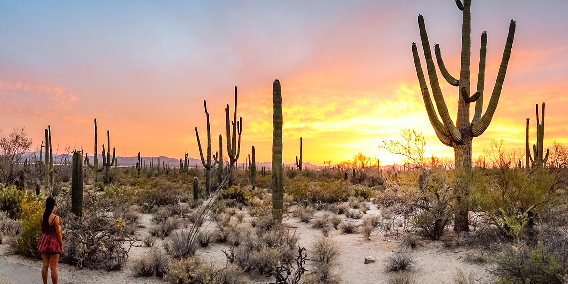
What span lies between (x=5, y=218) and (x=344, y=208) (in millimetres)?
13377

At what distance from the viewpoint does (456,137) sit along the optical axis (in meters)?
11.7

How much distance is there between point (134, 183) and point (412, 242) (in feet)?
92.1

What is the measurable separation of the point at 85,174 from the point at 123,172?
48.0 feet

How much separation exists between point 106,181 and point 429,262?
2858cm

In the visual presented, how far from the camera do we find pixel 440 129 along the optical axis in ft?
39.2

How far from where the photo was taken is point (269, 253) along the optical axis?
9683mm

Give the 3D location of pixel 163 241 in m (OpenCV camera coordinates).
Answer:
(-3.70, 3.05, 12.22)

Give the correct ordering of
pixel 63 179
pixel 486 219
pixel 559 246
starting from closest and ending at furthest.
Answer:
pixel 559 246 → pixel 486 219 → pixel 63 179

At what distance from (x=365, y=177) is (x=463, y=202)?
2118 cm

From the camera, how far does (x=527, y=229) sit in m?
9.84

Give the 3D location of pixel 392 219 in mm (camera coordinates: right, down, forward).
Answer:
(3279, 2347, 12268)

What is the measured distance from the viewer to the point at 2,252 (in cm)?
1014

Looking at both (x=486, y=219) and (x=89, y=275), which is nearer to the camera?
(x=89, y=275)

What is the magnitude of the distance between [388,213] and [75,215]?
9646 millimetres

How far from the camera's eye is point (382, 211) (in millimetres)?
16834

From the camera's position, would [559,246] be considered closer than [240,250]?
Yes

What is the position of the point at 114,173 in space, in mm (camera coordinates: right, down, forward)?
(-16465, 3107, 38287)

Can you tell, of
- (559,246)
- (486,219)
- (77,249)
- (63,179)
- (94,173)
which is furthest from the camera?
(94,173)

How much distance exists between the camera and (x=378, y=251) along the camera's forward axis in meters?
11.3

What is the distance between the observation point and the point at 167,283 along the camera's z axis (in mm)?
8368

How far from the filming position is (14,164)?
22.5 meters

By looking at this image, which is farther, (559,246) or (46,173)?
(46,173)
